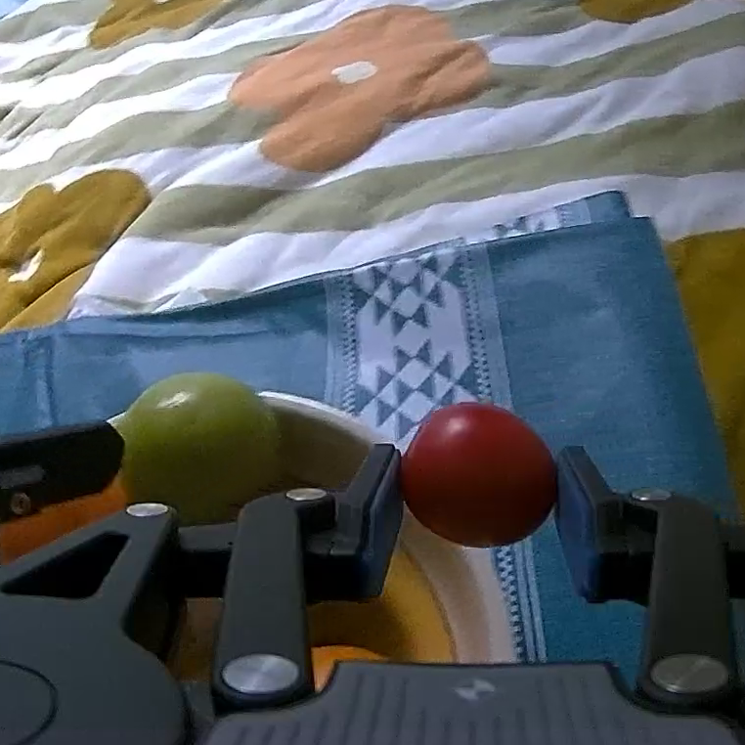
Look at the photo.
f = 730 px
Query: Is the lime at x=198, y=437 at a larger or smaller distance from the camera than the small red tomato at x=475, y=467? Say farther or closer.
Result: farther
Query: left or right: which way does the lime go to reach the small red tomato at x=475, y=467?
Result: right
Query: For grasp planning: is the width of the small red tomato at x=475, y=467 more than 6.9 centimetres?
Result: no
